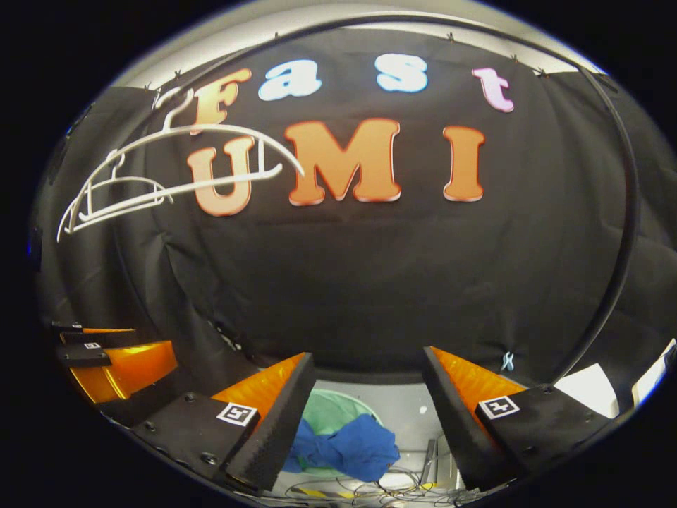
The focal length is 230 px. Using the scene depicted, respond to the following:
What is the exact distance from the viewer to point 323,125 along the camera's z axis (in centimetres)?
64.6

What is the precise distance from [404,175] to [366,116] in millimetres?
269

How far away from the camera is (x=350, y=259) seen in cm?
79.5

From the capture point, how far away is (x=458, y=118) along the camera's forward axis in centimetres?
57.4

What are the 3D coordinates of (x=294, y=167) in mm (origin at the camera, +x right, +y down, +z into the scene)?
(-155, -331, 706)

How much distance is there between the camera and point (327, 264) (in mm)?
812

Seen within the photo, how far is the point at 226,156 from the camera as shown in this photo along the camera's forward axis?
27.79 inches

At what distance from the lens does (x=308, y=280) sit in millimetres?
844

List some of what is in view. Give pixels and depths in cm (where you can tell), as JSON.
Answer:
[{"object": "green hamper", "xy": [330, 407], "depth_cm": 58.8}, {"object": "hangers", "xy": [190, 166]}]

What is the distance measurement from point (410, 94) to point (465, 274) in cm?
78.6

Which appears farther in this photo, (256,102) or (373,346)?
(373,346)

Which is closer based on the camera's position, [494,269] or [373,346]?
[494,269]

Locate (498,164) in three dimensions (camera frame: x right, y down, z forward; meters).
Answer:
(0.568, -0.378, 0.607)

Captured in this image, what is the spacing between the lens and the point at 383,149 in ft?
2.149

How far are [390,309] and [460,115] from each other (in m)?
0.884

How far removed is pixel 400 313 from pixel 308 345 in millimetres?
465

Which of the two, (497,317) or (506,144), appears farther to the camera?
(497,317)

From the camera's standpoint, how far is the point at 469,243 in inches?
28.18
